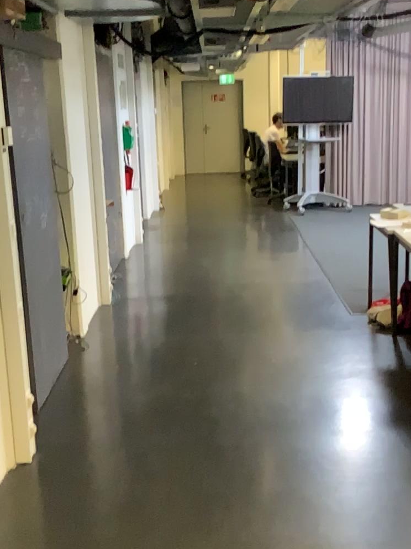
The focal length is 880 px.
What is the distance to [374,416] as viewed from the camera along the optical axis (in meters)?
4.50

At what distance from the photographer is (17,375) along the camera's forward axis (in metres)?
4.26

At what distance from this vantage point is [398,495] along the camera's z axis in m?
3.58

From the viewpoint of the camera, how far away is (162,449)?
13.8ft

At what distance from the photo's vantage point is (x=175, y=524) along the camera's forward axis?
3419 mm
